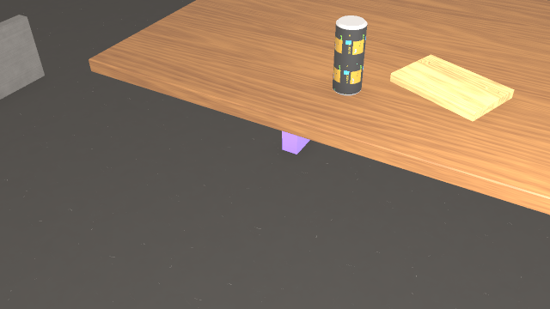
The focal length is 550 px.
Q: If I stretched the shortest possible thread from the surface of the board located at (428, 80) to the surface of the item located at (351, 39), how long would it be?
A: 6.3 cm.
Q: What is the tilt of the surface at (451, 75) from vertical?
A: 90 deg.
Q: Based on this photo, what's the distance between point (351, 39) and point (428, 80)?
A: 17.9 cm.
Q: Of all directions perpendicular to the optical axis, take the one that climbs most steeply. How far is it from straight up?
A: 37 deg.
